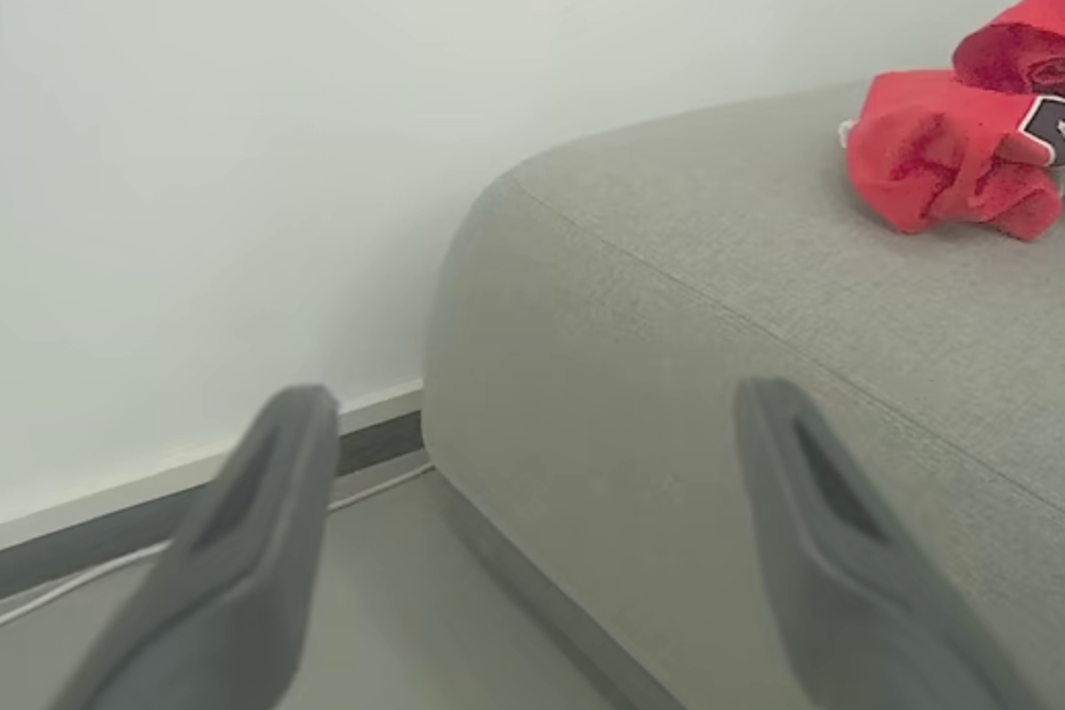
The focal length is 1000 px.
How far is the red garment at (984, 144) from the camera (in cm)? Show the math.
Real size: about 6.6 cm
Opposite edges: (979, 219), (988, 90)
Size in the image = sqrt((988 - 979)^2 + (219 - 90)^2) = 129 px
Distance = focal length * real size / size in the image = 1000 * 6.6 / 129 = 51.2 cm
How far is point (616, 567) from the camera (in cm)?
56.2
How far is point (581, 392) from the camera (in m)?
0.565
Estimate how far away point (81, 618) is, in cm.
69.6
